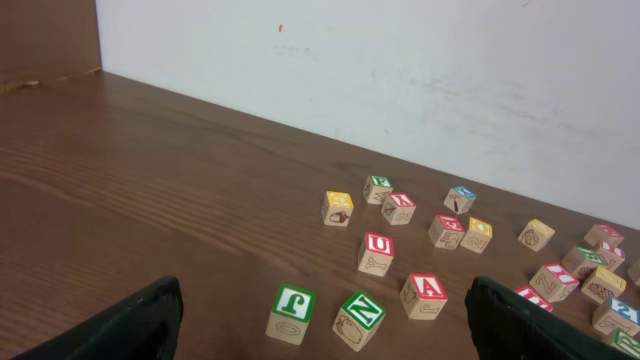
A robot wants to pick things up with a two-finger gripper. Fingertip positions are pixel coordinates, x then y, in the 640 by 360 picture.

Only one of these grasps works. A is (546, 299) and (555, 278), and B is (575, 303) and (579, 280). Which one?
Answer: A

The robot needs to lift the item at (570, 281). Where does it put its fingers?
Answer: [[530, 268], [572, 308]]

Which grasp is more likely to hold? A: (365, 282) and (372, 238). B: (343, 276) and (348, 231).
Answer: A

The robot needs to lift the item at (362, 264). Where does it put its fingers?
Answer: [[349, 253], [395, 266]]

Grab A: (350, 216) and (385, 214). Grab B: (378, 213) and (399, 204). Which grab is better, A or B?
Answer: B

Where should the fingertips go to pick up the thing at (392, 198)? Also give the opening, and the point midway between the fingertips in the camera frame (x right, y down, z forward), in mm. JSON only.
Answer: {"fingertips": [[370, 205], [421, 226]], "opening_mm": 72, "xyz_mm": [98, 47, 439]}

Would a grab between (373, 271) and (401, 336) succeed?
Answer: No

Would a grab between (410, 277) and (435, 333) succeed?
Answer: Yes

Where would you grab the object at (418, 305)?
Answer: [[403, 273], [430, 336]]

